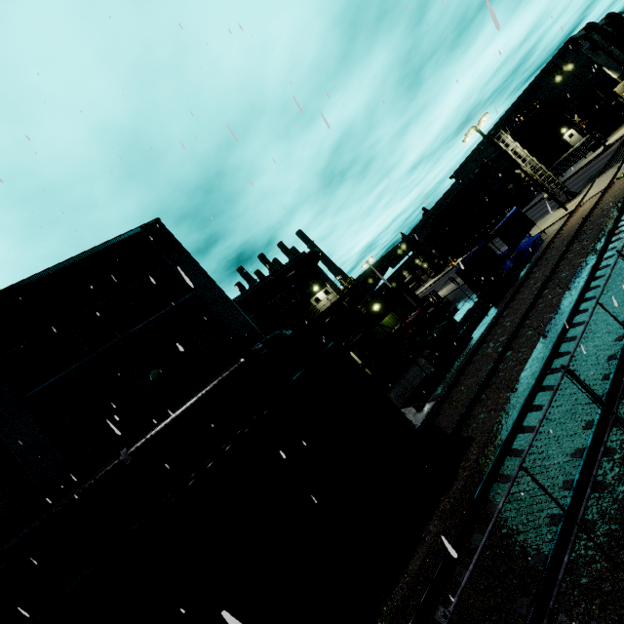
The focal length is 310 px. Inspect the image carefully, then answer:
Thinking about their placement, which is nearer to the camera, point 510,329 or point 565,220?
point 510,329

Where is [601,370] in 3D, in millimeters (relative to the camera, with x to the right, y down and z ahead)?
(7094, 1448, 7656)

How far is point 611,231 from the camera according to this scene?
13797mm

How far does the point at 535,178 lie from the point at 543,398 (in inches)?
1025

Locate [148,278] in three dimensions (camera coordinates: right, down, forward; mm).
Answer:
(-7271, -1498, 13891)

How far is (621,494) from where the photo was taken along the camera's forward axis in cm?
509

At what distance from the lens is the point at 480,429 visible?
9602 mm

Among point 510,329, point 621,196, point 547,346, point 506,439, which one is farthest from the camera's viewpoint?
point 621,196

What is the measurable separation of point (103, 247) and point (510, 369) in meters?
17.3

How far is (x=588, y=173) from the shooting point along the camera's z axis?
32406 millimetres

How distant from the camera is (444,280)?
53.2 meters

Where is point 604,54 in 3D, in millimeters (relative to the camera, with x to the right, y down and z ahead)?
(55630, -49129, 59438)

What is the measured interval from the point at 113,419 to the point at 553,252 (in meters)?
23.8

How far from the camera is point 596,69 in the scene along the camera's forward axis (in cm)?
5488

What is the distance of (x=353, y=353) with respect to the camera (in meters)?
24.0

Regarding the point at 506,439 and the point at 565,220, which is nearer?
the point at 506,439

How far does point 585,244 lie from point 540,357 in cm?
952

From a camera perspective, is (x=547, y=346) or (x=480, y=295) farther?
(x=480, y=295)

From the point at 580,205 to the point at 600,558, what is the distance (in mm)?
26385

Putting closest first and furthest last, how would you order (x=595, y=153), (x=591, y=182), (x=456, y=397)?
(x=456, y=397) → (x=591, y=182) → (x=595, y=153)

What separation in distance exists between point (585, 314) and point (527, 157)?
74.8ft

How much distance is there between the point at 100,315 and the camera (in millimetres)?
12852

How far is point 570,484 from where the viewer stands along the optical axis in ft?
19.0
